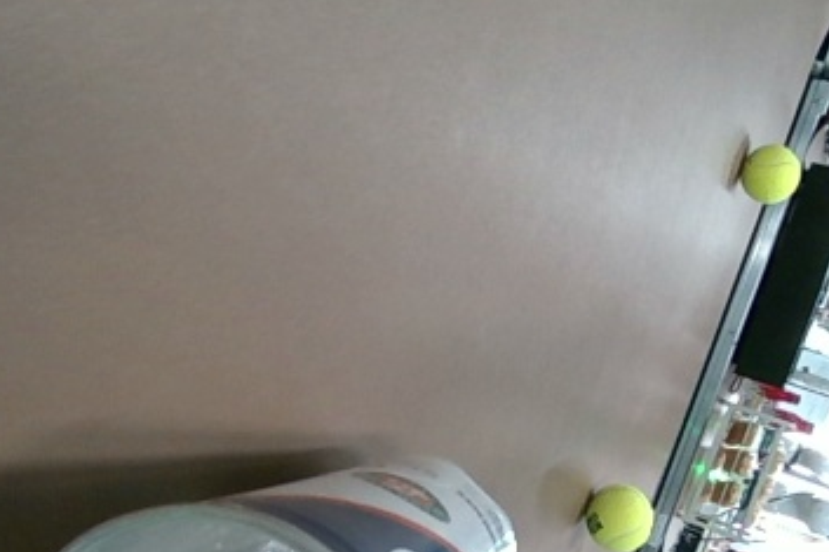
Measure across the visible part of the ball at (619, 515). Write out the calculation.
Physical size ≈ 6.3 cm
Edge pixels: (609, 547), (629, 487)
Size in the image = sqrt((629 - 609)^2 + (547 - 487)^2) = 63 px
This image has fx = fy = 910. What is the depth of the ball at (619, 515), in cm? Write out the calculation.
Distance from the camera = focal length * physical size / size in the image = 910 * 6.3 / 63 = 91.0 cm
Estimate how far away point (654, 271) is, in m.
0.788
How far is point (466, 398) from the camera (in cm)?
43.4
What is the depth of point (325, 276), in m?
0.270
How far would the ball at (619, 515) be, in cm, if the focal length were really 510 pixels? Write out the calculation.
Distance from the camera = focal length * physical size / size in the image = 510 * 6.3 / 63 = 51.0 cm
